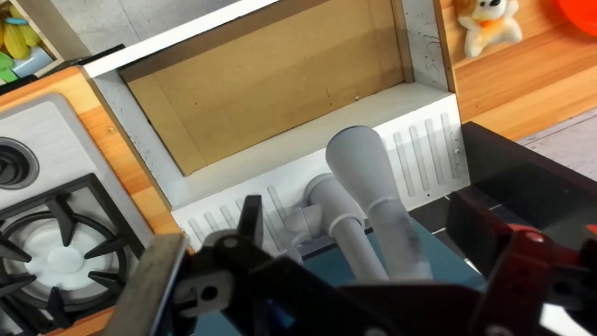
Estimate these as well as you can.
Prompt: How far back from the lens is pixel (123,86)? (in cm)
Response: 37.9 centimeters

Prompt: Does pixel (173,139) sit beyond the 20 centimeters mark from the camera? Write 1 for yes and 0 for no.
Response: 1

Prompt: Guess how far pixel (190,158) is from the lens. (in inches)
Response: 17.6 inches

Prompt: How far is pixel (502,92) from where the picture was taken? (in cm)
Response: 36.9 centimeters

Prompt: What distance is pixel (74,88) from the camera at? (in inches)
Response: 11.9 inches

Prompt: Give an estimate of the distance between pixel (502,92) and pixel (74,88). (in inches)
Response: 16.7 inches

